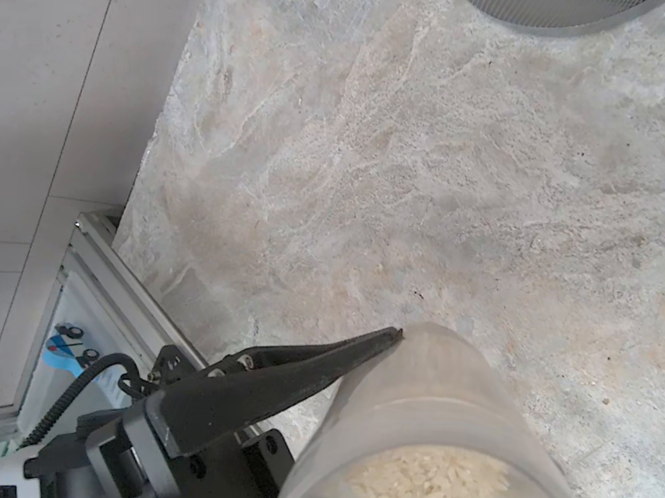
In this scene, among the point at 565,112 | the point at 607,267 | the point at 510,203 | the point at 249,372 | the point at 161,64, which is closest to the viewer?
the point at 249,372

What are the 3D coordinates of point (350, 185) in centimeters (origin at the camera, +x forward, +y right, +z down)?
(43.9, 1.7, -4.8)

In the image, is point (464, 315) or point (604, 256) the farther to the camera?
point (464, 315)

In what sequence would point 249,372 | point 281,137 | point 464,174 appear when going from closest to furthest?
point 249,372 < point 464,174 < point 281,137

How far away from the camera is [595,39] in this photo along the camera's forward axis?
0.316 metres

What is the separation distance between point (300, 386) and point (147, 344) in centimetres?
45.4

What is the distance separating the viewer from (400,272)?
405 millimetres

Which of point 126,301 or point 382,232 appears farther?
point 126,301

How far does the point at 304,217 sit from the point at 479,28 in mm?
203

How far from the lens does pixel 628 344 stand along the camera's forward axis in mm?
296

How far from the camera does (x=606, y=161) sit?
30.9 cm

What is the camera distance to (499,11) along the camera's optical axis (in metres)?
0.333

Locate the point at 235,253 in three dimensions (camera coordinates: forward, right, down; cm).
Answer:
(52.5, -8.8, 0.6)

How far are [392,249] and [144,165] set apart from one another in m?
0.339

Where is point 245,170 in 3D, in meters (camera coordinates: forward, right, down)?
(0.521, -0.078, -0.068)

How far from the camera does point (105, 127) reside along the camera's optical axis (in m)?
0.656

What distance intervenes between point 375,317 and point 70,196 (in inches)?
17.13

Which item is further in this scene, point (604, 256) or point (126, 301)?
point (126, 301)

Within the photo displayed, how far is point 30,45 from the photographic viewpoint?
0.569 metres

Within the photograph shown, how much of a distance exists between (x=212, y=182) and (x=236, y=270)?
0.089 meters

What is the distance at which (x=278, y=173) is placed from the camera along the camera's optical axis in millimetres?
492

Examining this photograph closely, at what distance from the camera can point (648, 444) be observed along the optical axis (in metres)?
0.286

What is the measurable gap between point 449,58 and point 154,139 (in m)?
0.357
